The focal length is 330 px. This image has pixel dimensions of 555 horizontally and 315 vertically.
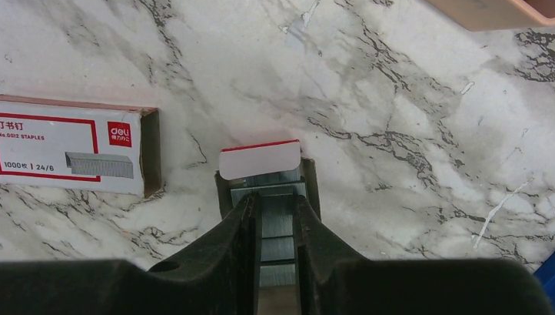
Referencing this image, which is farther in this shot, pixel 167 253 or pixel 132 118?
pixel 167 253

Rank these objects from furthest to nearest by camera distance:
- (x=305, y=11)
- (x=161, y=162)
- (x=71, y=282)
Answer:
(x=161, y=162), (x=305, y=11), (x=71, y=282)

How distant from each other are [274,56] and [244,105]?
2.5cm

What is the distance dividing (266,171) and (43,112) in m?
0.092

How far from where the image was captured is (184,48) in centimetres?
14.0

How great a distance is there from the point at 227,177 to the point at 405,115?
82 mm

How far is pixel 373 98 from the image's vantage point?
143mm

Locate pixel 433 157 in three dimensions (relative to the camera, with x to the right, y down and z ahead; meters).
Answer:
(0.071, 0.000, 0.150)

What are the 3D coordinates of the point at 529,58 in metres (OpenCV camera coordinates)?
(0.106, -0.041, 0.135)

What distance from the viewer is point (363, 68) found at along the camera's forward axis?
0.457 feet

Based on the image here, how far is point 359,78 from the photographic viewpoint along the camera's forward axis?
0.141 m

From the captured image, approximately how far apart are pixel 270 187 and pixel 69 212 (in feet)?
0.334

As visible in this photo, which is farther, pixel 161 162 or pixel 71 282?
pixel 161 162

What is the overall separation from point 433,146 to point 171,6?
127 millimetres

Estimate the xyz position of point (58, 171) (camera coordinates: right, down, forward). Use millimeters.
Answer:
(-93, 6, 143)

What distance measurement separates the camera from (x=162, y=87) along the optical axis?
14.5cm

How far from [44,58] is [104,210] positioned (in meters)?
0.073

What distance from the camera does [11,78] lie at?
14.7 cm

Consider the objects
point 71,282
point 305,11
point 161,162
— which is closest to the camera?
point 71,282

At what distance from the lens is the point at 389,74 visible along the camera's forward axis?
14.0 centimetres

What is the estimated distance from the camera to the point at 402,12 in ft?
0.432

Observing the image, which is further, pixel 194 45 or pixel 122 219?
pixel 122 219

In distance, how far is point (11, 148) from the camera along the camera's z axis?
140 mm
